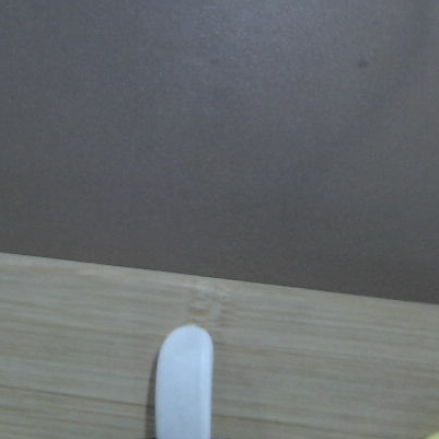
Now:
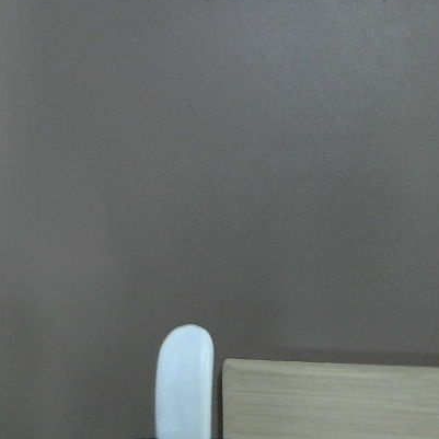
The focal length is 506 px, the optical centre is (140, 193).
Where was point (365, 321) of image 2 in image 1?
[35, 194]
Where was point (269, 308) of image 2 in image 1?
out of view
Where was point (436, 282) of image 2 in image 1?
[144, 148]
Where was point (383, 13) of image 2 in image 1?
out of view
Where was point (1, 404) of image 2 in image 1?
out of view
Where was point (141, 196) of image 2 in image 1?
out of view
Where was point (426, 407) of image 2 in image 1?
[77, 319]
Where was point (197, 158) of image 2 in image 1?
out of view
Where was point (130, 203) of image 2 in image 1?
out of view
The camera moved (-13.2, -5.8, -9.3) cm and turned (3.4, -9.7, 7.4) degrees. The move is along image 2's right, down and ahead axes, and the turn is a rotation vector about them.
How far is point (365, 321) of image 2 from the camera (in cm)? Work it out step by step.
Same point in image 1: (35, 194)
Lens distortion: small
With the camera's turn undone = (35, 194) rotated by (-3.4, 9.7, -7.4) degrees = (125, 232)
Shift in x = 125 - 365 = -240 px
Pixels from centre = 125 - 140 = -15 px
Depth = (focal length · move right - pixels from centre · move ahead) / shift = (506 · (-13.2) - (-15) · (-9.3)) / (-240) = (-6679.2 - 139.5) / (-240) = -6818.7 / (-240) = 28.4 cm
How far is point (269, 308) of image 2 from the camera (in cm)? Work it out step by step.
Same point in image 1: out of view, so can't triangulate
Depth by eye ≈ 29.6 cm
